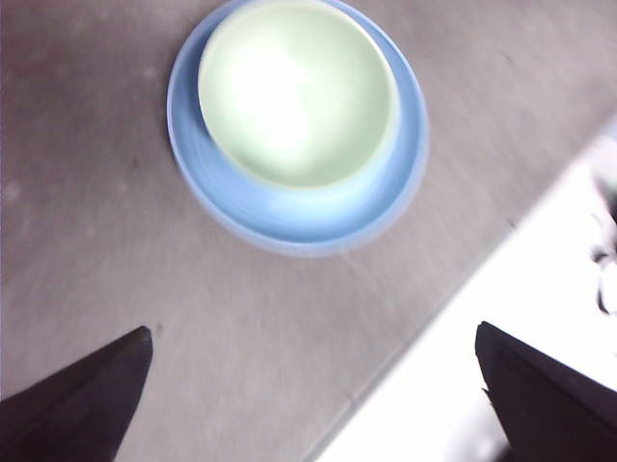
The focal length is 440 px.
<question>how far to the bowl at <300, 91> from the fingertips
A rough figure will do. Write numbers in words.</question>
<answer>Eleven inches.</answer>
